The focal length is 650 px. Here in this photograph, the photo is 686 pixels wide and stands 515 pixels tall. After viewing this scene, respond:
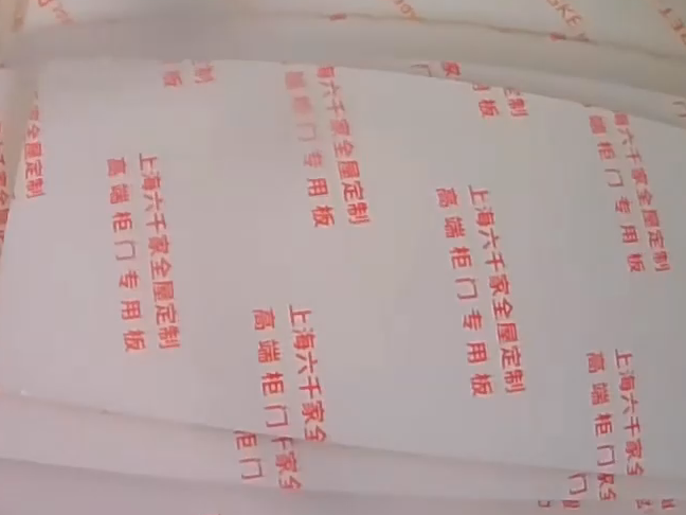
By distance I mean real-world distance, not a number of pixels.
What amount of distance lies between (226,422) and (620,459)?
35.7 cm

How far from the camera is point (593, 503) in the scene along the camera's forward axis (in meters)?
0.55

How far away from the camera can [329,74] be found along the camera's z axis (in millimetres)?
592

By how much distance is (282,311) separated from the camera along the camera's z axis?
21.15 inches

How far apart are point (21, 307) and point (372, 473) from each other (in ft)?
1.13

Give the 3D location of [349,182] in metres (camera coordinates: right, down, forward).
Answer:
(0.007, -0.065, 0.567)

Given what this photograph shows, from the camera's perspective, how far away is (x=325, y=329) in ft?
1.76

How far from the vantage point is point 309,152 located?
56.9 centimetres

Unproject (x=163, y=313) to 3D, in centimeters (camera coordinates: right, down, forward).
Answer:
(-15.0, 4.6, 52.9)

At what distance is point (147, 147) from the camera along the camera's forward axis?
0.56 metres

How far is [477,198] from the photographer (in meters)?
0.57

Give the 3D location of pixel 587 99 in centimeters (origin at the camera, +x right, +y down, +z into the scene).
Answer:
(25.2, -15.8, 60.8)

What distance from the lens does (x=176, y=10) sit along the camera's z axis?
0.67m

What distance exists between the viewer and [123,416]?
1.721 ft
